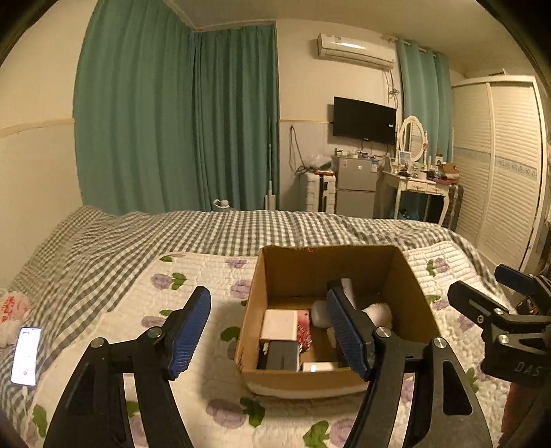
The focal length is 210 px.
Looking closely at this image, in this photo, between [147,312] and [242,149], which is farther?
[242,149]

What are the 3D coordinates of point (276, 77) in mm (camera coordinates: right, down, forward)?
(93, -1658, 1769)

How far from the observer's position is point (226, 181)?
7.539 feet

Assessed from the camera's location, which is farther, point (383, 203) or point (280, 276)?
point (383, 203)

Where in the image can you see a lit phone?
(26, 355)

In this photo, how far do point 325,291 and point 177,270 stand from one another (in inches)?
11.31

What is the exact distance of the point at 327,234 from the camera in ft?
1.728

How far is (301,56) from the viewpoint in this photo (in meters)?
1.642

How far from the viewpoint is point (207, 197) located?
91.80 inches

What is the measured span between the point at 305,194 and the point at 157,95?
154.8 cm

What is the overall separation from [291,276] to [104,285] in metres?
0.330

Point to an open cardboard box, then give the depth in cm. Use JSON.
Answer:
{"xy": [292, 272], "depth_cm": 32.5}

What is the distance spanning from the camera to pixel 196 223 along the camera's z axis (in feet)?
1.943

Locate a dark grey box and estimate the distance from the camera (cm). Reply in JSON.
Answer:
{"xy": [281, 357], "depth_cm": 23.1}

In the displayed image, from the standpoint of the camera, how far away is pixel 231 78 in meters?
1.807

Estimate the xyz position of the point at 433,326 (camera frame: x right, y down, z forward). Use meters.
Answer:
(0.189, 0.104, 0.170)

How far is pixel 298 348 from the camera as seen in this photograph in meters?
0.239

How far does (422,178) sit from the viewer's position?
1696mm

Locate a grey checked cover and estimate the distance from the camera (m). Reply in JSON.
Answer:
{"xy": [207, 231], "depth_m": 0.551}

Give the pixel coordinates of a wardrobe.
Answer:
[499,165]

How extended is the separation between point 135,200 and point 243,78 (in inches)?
65.54

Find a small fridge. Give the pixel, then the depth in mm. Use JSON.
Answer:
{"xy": [355, 183], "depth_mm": 1788}

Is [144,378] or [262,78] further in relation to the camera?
[262,78]
